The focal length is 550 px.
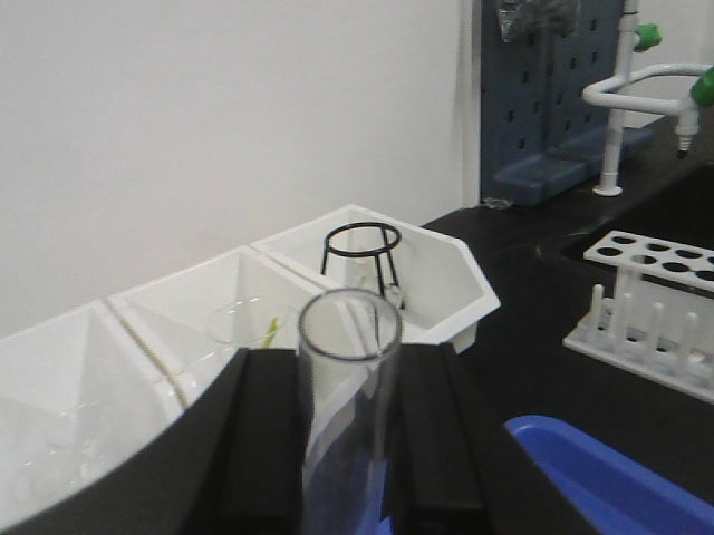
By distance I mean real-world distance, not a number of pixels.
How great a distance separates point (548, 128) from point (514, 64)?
169mm

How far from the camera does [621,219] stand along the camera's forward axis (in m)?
0.877

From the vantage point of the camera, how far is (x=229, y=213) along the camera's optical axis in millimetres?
680

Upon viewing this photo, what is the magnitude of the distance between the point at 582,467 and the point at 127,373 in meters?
0.373

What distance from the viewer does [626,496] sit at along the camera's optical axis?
409 mm

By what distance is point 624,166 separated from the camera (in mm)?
1053

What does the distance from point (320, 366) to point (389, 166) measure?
2.449 feet

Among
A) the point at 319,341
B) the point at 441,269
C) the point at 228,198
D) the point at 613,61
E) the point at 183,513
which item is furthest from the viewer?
the point at 613,61

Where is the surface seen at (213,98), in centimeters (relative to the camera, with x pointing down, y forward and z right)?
(-17.0, 62.6, -15.4)

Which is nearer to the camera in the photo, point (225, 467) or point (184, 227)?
point (225, 467)

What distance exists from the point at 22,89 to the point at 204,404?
0.530 metres

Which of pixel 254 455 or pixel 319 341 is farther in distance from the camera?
pixel 319 341

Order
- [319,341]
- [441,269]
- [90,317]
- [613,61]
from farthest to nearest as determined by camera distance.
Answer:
1. [613,61]
2. [441,269]
3. [90,317]
4. [319,341]

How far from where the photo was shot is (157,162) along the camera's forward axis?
607 mm

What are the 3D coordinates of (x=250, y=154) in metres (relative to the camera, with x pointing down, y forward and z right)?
(-0.115, 0.675, -0.121)

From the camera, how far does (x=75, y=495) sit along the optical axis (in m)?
0.070

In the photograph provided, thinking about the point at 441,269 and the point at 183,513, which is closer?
the point at 183,513

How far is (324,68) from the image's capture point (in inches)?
27.87

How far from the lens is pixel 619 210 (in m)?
0.888

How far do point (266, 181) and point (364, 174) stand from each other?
164mm

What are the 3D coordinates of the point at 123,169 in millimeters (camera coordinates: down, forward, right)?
(-83, 585, -239)

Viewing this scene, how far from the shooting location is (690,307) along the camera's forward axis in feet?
1.677

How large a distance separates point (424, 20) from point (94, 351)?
0.610 meters
